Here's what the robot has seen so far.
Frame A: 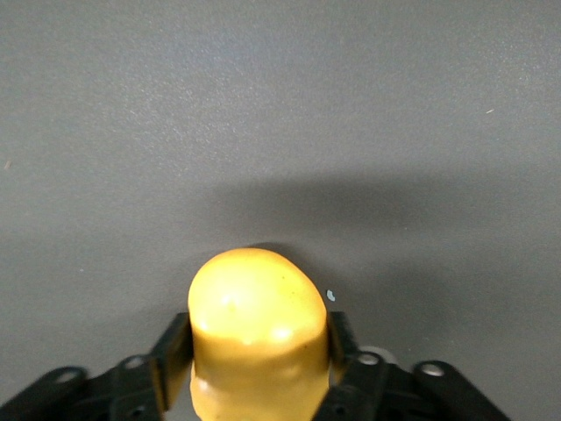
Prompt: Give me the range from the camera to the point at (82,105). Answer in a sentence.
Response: That's 6.5 in.

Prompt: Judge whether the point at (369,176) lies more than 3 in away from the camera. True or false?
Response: True.

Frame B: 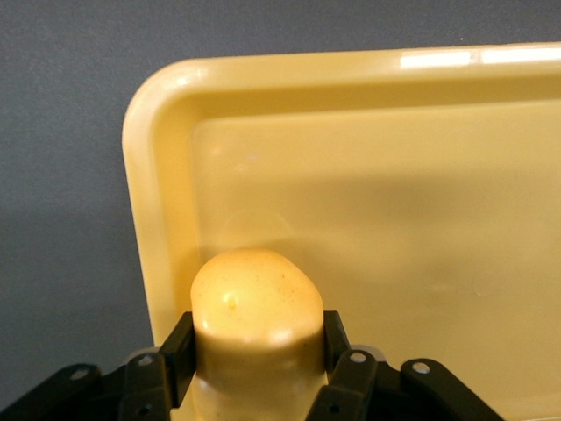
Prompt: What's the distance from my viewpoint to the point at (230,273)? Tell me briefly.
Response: 5.9 in.

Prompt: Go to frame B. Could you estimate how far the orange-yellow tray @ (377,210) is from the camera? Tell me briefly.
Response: About 7.8 in from the camera.

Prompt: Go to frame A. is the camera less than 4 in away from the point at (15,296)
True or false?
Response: False.

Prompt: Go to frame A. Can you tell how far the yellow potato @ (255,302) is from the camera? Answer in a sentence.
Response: The yellow potato @ (255,302) sits about 5.4 in away.

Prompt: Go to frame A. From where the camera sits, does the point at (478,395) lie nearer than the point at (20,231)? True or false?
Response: True.

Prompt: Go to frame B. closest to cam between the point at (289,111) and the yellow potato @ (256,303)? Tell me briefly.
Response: the yellow potato @ (256,303)

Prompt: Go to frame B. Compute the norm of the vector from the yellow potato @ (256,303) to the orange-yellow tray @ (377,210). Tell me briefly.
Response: About 3.7 in.

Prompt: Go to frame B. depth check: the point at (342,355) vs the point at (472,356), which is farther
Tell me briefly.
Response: the point at (472,356)

